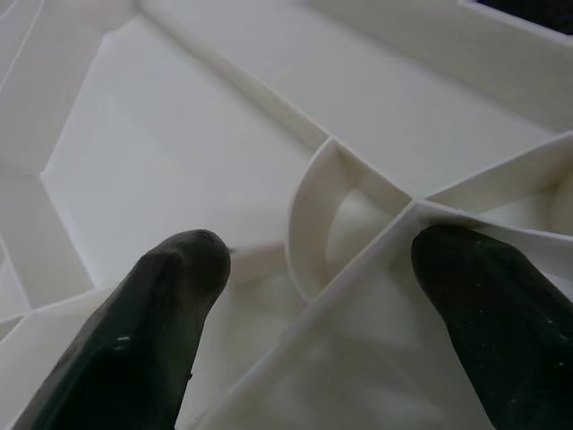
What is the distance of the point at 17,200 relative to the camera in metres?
0.185

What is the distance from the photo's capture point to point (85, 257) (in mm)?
163

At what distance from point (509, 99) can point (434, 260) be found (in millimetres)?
55

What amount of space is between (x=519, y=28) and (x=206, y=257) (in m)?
0.104

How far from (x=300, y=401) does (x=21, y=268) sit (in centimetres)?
13.2

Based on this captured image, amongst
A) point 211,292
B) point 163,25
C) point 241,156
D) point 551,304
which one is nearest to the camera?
point 551,304

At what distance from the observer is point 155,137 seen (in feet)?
0.569

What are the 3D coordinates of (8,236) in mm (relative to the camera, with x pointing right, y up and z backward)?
(-130, -11, -167)

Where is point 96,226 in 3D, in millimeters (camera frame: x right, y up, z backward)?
(-91, -6, -172)

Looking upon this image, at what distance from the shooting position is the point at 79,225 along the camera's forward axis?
176 mm

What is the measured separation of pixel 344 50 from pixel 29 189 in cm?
17.5

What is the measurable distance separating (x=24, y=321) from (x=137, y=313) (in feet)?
0.382

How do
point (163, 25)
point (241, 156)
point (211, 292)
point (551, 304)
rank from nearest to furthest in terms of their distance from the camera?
1. point (551, 304)
2. point (211, 292)
3. point (241, 156)
4. point (163, 25)

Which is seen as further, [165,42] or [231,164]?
[165,42]

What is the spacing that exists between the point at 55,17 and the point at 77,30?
0.036 feet

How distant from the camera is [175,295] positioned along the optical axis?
0.231 feet

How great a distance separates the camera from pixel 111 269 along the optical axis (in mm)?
157

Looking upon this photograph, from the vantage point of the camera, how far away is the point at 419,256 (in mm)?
91

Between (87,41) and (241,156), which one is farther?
(87,41)

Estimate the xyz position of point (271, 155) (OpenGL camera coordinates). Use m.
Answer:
(-0.006, 0.022, -0.138)

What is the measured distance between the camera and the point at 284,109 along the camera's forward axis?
0.138 m

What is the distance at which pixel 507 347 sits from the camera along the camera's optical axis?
0.210ft

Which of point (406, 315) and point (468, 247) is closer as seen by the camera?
point (468, 247)
